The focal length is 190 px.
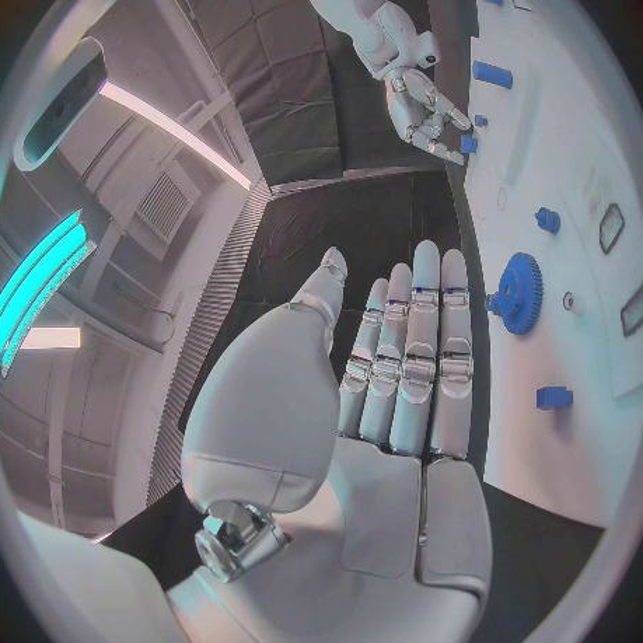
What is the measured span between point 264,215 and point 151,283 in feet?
5.871

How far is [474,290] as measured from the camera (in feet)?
0.778

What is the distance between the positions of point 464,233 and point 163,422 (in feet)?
7.374

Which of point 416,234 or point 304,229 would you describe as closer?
point 416,234

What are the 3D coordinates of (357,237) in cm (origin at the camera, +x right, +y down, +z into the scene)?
(18.6, -34.4, 92.5)

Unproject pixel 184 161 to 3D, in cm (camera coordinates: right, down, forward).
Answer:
(-171.6, -161.7, 170.6)

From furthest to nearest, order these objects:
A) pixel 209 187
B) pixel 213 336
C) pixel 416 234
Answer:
pixel 209 187
pixel 213 336
pixel 416 234

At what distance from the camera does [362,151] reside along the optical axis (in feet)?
3.275

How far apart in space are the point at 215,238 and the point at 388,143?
181.5cm

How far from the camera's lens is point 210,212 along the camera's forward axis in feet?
6.720

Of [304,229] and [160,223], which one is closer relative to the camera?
[304,229]

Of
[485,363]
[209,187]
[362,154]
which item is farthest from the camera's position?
[209,187]

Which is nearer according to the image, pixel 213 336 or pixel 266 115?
pixel 266 115

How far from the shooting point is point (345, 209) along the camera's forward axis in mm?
1026

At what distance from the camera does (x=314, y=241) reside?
1048 mm

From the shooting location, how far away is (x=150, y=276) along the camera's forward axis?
5.925 ft

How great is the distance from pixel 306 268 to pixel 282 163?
2.233 feet

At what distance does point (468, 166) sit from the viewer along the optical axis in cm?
22.3

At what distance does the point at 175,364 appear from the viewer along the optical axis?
1485mm

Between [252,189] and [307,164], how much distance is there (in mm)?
977

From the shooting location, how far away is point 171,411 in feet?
4.349

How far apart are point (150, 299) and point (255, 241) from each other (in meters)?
1.804

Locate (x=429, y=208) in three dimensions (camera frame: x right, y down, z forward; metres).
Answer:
(0.540, -0.457, 0.803)
